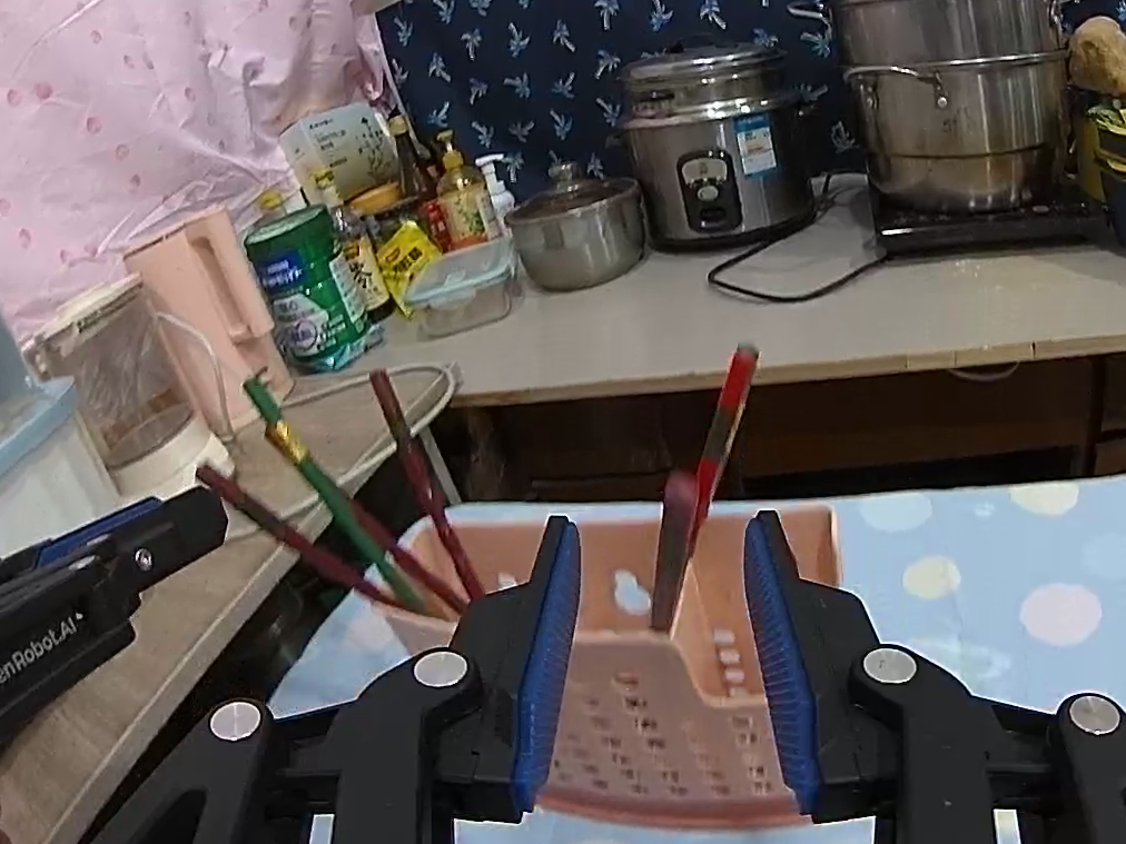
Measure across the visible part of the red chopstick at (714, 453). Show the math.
Actual span ~ 6.9 cm
Endpoints: (691, 525), (751, 344)
Span in the image = sqrt((751 - 691)**2 + (525 - 344)**2) = 191 px
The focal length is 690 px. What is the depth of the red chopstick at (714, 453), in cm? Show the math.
Depth = focal length * actual span / span in the image = 690 * 6.9 / 191 = 24.9 cm
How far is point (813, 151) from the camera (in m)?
1.085
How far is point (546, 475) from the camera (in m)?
0.881
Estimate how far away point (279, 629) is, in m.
0.567
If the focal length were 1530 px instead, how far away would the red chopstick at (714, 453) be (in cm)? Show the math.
Depth = focal length * actual span / span in the image = 1530 * 6.9 / 191 = 55.3 cm
